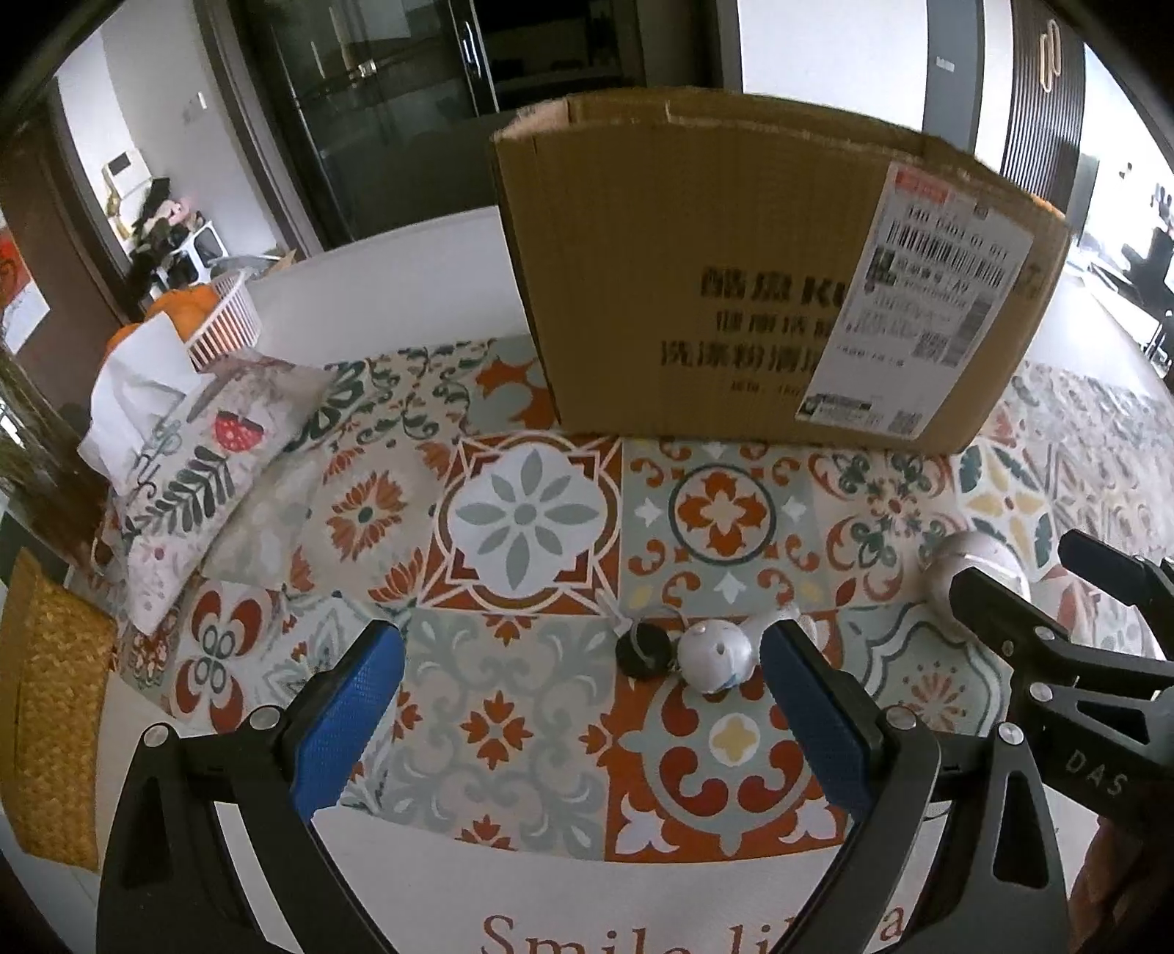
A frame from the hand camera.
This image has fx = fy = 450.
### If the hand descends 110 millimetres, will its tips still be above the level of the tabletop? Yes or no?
No.

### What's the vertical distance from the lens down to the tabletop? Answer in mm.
177 millimetres.

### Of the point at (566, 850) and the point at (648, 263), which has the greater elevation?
The point at (648, 263).

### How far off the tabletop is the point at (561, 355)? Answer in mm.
57 millimetres.

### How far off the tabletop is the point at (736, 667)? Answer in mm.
23 millimetres.

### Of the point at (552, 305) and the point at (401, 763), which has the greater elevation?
The point at (552, 305).

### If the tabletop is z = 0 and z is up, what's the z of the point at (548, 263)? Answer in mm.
102 millimetres.

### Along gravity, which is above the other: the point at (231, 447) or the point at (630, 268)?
The point at (630, 268).

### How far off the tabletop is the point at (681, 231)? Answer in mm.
114 millimetres.

